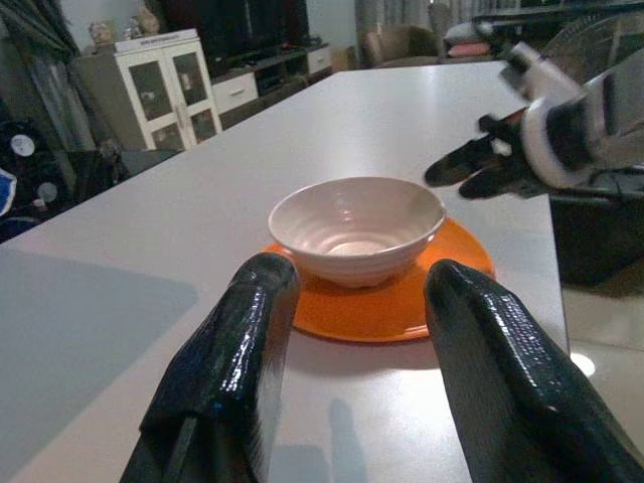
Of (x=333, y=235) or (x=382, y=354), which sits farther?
(x=333, y=235)

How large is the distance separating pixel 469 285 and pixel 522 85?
306mm

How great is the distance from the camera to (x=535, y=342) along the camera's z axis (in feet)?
0.212

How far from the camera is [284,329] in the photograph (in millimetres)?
83

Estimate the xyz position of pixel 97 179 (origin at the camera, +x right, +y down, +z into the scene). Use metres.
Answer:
(-0.514, -0.141, 0.910)

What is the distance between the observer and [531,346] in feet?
0.210

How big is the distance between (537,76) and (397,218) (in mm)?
162

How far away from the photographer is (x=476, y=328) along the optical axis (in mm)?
71

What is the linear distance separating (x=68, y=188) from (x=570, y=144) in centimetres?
99.6

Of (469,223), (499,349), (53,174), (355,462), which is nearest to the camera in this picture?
(499,349)

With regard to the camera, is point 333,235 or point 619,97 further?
point 333,235

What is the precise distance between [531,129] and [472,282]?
252mm

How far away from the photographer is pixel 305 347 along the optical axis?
1.013 ft

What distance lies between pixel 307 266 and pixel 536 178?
180mm

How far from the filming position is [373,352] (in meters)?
0.295

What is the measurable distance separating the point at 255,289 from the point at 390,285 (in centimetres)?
28.1

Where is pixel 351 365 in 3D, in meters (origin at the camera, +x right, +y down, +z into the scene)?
(0.017, 0.086, 0.288)

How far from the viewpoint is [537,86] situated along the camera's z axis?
310mm

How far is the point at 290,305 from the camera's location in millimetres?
89

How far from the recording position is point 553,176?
0.940ft

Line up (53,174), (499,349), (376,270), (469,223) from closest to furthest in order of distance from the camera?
1. (499,349)
2. (376,270)
3. (469,223)
4. (53,174)

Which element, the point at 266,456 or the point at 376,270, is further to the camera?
the point at 376,270

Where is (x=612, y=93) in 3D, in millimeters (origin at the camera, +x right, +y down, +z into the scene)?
(174, -92, 251)
